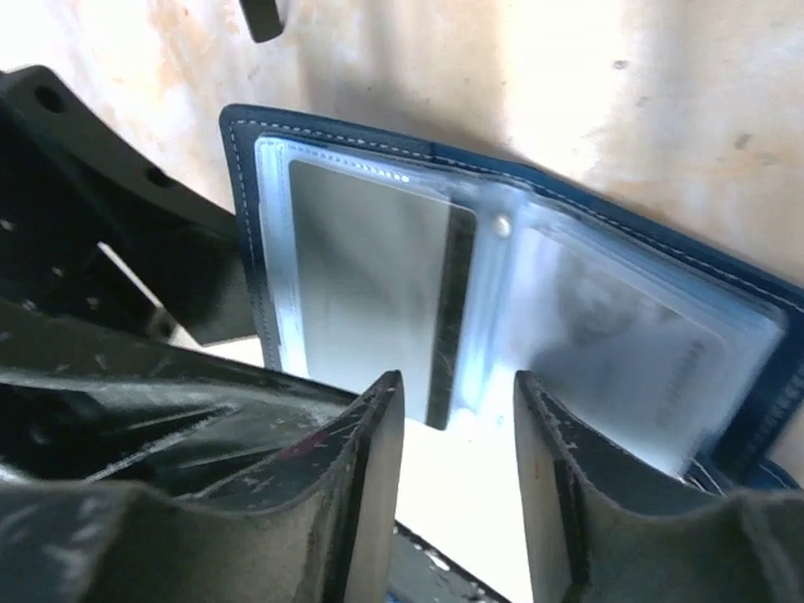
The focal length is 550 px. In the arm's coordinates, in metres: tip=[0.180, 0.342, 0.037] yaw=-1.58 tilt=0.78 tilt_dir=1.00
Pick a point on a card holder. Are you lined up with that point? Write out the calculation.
Card holder: pixel (441, 266)
Where the gripper would land, going straight down: (485, 362)
Offset right in the image ≈ -0.011 m
Offset up in the image ≈ 0.028 m
Image right, in the arm's axes = (cos(yaw), sin(yaw)) = (cos(-1.58), sin(-1.58)) = (-0.009, -1.000)
Image up, in the arm's axes = (-sin(yaw), cos(yaw)) = (1.000, -0.009)
Move = offset right × image right + offset up × image up = -0.011 × (-0.009, -1.000) + 0.028 × (1.000, -0.009) = (0.028, 0.011) m
New position = tip + move = (0.180, 0.342) + (0.028, 0.011) = (0.208, 0.353) m
Distance to move = √(0.028² + 0.011²) = 0.030 m
Lined up (within 0.02 m)? 0.030 ≥ 0.02, so no
